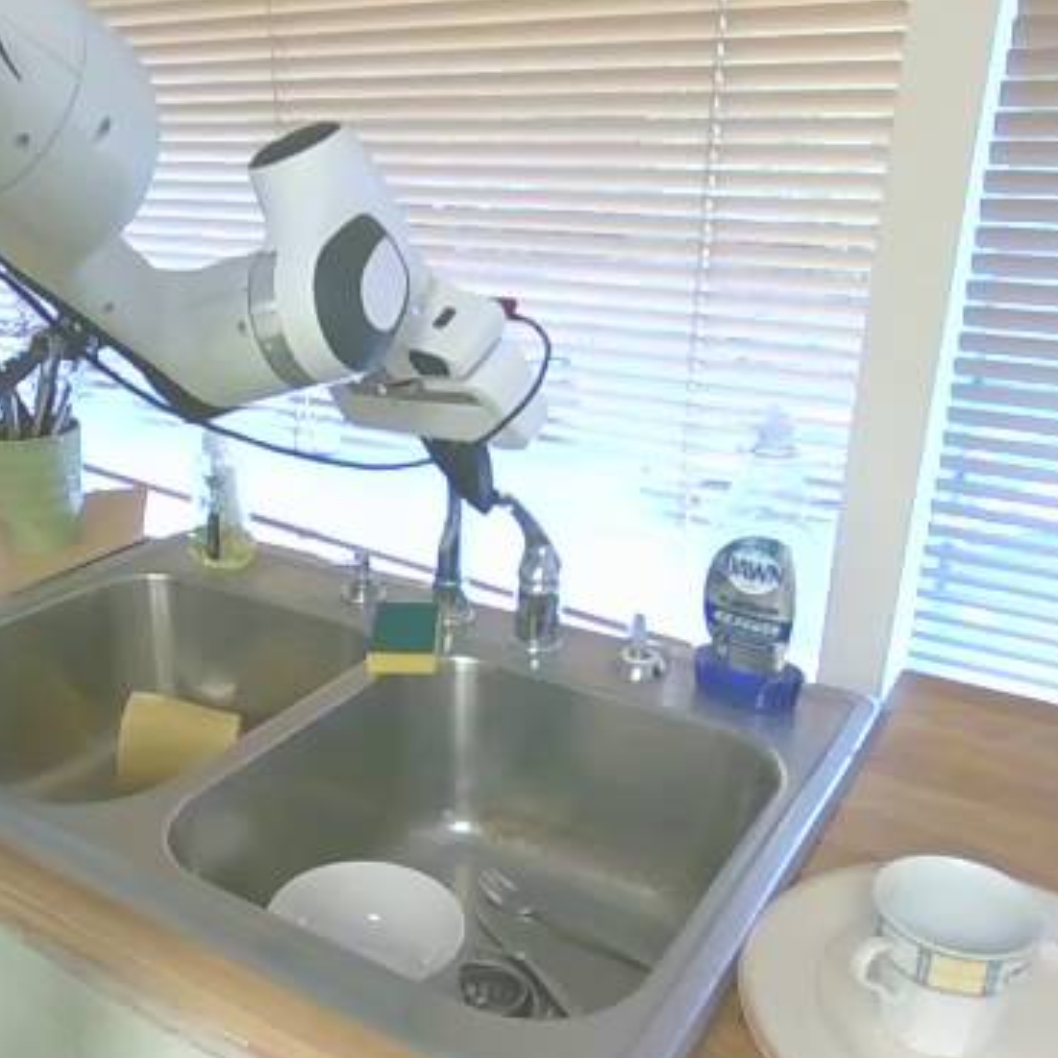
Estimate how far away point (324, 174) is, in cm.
71.6
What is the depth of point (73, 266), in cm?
59.6
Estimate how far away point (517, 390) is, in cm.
81.0
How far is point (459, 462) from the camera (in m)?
0.920
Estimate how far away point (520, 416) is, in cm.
81.6
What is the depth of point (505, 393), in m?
0.804
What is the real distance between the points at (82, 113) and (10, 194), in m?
0.049
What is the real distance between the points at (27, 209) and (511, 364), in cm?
37.8
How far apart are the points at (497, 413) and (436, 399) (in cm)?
6.6
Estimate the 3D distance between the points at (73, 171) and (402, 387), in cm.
37.0
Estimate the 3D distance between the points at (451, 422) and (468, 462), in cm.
5.4
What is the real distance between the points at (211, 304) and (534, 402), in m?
0.243
